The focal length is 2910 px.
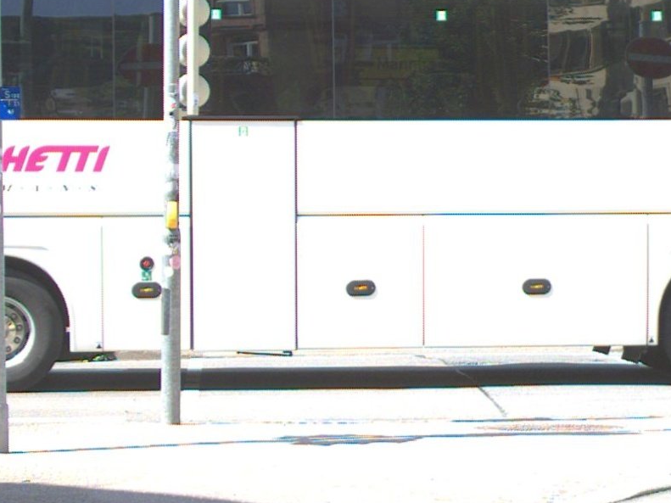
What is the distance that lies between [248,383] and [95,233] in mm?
1975

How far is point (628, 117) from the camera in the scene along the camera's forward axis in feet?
80.0

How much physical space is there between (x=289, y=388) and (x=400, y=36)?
3078 millimetres

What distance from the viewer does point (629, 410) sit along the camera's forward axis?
2213cm

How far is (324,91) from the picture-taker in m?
24.1

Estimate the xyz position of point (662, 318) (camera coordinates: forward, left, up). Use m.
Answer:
(24.19, -2.73, -0.55)

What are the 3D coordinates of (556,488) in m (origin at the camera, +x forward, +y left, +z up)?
(16.00, -1.22, -1.30)

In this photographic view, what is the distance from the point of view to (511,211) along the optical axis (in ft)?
79.3

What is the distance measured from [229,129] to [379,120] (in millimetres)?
1242

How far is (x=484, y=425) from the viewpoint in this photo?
21.0 m

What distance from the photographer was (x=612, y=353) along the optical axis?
2568 cm

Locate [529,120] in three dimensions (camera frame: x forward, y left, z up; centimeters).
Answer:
(2417, -162, 108)

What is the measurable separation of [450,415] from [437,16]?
152 inches

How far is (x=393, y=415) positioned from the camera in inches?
864

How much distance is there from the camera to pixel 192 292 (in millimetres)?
24030

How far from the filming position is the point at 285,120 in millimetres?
24029
